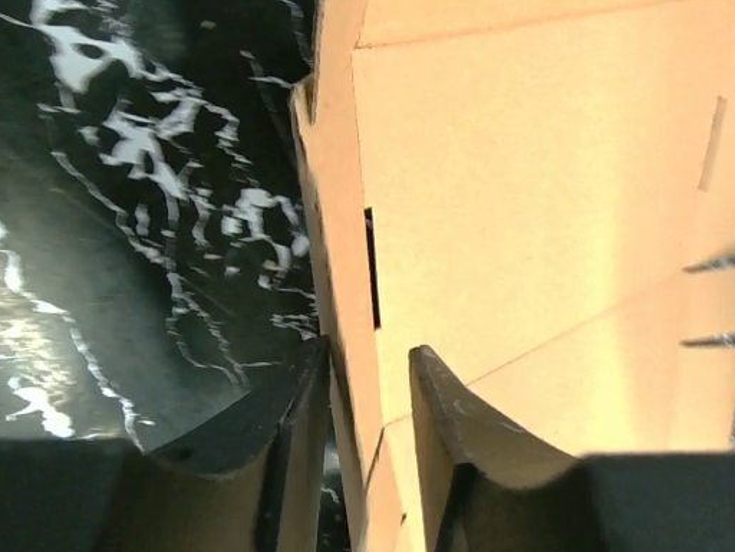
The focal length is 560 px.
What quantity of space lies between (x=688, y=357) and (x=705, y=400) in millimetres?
64

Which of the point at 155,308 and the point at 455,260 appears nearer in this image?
the point at 155,308

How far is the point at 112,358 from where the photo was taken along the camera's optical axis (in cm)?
23.6

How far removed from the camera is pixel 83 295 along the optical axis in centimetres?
22.3

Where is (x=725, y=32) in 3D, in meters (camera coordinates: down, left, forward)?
(-0.139, -0.205, 0.312)

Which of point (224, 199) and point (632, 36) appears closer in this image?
point (224, 199)

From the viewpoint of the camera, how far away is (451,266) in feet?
0.92

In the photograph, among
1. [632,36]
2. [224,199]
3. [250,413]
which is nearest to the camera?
[250,413]

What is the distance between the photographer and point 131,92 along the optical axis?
209 millimetres

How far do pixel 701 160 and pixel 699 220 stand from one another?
0.147 ft

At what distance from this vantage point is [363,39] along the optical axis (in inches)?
8.49

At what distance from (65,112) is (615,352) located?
0.35 m

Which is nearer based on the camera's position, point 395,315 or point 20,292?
point 20,292

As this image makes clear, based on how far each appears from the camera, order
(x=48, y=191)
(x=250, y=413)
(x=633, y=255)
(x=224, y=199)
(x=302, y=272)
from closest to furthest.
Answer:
(x=250, y=413) < (x=48, y=191) < (x=224, y=199) < (x=302, y=272) < (x=633, y=255)

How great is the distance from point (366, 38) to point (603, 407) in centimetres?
30.6

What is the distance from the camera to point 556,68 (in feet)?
0.87

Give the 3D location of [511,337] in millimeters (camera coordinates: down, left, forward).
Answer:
(35, -84, 322)

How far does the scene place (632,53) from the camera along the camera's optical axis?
0.29m

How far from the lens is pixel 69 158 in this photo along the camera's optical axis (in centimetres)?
20.7

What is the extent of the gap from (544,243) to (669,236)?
115 mm

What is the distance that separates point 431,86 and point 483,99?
30 millimetres

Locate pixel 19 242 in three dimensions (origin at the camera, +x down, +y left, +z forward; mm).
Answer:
(-13, 129, 208)

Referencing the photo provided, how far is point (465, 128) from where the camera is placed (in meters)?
0.25
